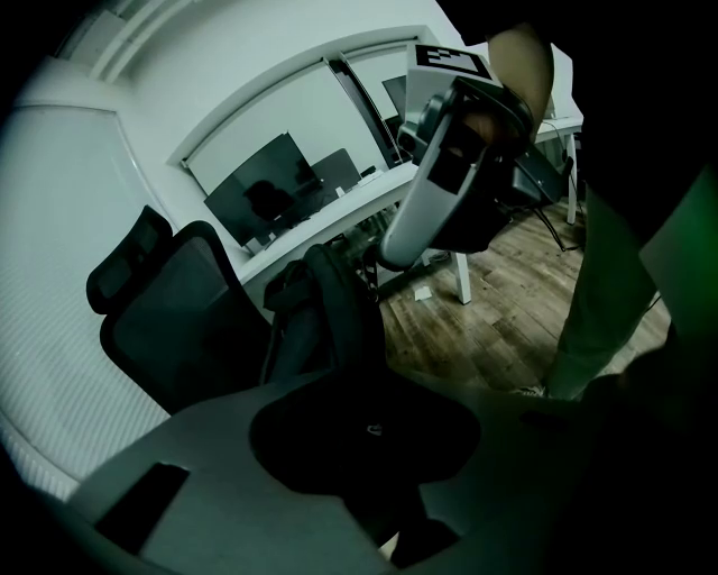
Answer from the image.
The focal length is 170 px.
(1) What's the depth to the point at <348, 201>? Reply in plain English.
Solution: Maybe 662 mm.
(2) What's the depth to the point at <513, 293>? Reply in plain English.
Solution: Maybe 786 mm.
(3) What's the depth to the point at <282, 169>? Reply in plain English.
Solution: Maybe 771 mm.
(4) What's the depth to the point at <497, 313>? Reply in plain English.
Solution: Maybe 777 mm.
